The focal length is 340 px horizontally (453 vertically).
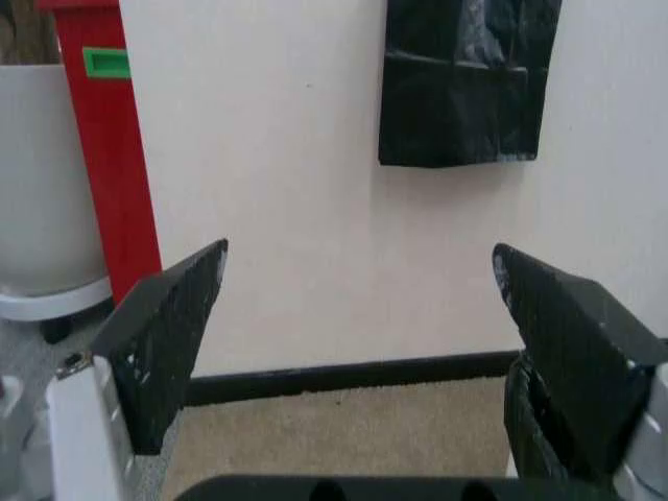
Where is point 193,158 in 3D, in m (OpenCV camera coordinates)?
(-0.239, -0.118, 0.574)

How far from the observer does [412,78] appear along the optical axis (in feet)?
1.717

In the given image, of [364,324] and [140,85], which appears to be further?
[364,324]

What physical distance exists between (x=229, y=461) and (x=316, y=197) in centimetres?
41.6

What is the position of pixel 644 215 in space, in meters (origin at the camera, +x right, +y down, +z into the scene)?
(0.677, -0.057, 0.731)

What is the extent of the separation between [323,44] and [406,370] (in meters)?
0.558

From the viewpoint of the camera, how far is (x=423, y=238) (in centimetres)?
68.5

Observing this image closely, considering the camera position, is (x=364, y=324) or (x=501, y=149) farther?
(x=364, y=324)

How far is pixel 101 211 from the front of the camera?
0.713m

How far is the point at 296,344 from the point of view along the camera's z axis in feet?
2.400

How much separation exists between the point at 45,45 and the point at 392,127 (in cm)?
82.5

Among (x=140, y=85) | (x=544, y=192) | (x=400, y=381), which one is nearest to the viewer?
(x=140, y=85)

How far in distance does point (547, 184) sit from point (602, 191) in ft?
0.431

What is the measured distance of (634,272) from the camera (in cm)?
78.3

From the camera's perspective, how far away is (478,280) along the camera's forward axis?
0.737 meters

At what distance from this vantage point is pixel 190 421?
2.332 ft

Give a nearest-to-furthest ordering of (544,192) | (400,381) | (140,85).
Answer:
(140,85) < (544,192) < (400,381)

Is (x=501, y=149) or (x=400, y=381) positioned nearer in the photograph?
(x=501, y=149)

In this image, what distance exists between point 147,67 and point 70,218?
0.433m

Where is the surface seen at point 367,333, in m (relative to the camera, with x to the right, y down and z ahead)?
(0.077, 0.138, 0.749)

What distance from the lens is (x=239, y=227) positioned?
0.625 metres

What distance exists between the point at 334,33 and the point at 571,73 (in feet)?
1.419

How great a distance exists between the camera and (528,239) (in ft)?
2.349
